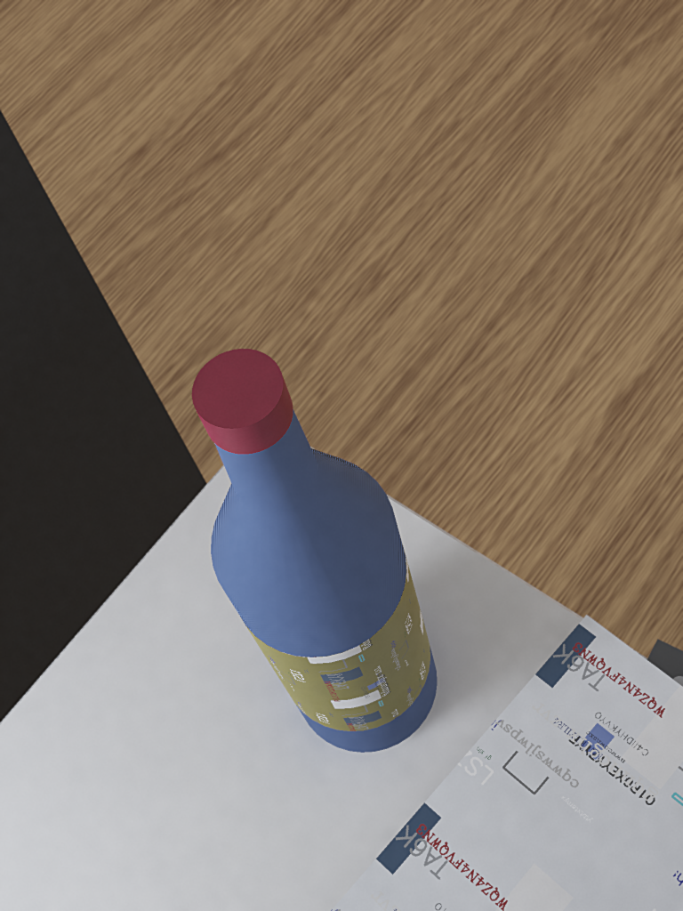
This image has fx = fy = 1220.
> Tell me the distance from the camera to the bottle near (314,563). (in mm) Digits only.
453
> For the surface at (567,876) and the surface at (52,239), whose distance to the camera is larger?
surface at (52,239)
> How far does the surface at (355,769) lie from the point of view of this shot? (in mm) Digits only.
630
